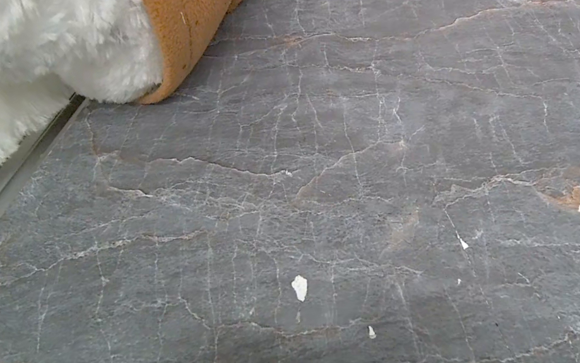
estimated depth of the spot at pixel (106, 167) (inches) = 9.1
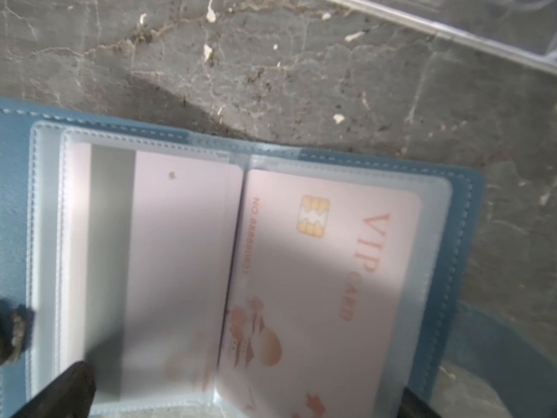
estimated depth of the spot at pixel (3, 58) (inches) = 4.2
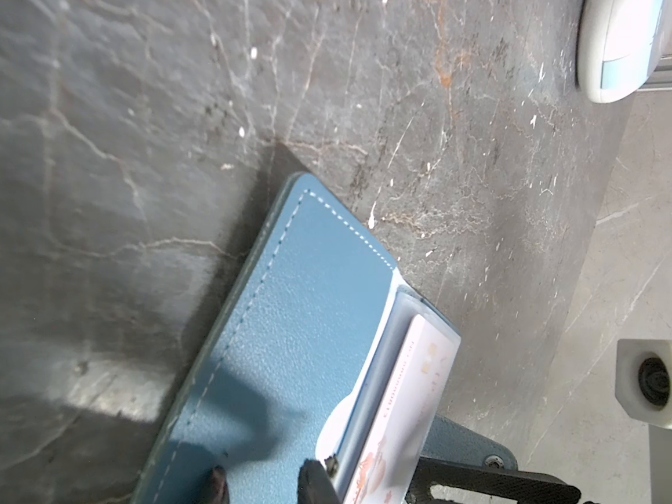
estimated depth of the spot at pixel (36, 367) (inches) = 2.1
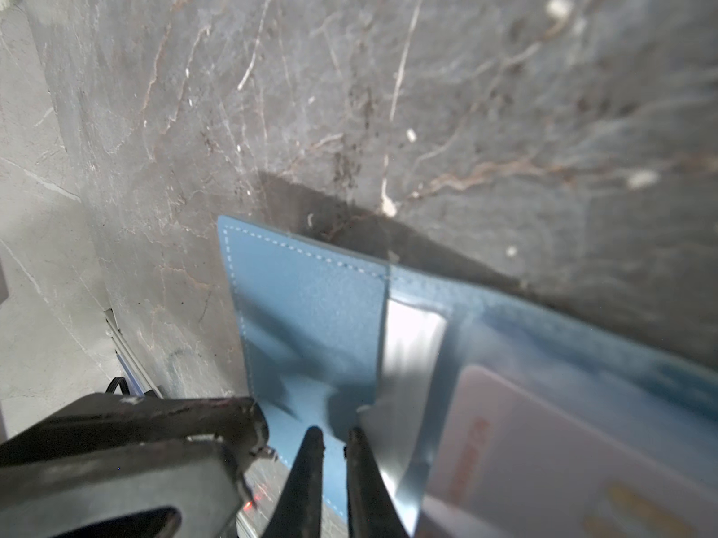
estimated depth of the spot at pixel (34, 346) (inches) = 16.4
